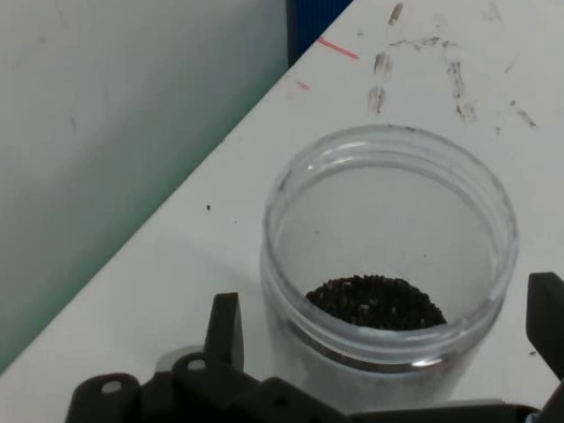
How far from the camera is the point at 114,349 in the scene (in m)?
0.33

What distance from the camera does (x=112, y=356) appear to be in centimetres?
33.0

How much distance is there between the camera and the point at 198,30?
570mm

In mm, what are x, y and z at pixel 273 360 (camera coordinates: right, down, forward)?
(-4, 75, 325)

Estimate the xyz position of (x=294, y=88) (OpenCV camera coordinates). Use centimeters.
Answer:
(0.8, -8.0, 42.4)

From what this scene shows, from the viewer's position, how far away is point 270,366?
32.3cm

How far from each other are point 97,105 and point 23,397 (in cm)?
25.3

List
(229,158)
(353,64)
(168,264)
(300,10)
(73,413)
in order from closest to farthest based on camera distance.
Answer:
1. (73,413)
2. (168,264)
3. (229,158)
4. (353,64)
5. (300,10)

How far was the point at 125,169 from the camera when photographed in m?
0.57

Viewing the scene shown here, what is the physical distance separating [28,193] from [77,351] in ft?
0.62

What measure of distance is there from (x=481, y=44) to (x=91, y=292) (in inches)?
11.70

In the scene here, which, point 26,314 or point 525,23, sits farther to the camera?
point 26,314

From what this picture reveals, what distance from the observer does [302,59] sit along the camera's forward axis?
1.440 ft

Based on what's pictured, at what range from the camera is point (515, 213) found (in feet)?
1.20

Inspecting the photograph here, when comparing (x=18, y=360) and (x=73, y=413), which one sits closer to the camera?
(x=73, y=413)

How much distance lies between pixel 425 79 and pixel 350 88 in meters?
0.05

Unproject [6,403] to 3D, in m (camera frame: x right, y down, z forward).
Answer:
(-0.135, 0.094, 0.319)

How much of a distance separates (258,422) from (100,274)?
0.867 feet

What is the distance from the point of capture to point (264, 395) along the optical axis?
11.4 centimetres

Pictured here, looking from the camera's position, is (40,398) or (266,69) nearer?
(40,398)

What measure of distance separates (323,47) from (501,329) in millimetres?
221

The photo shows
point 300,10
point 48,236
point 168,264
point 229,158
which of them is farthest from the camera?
point 300,10

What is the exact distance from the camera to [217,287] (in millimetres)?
348
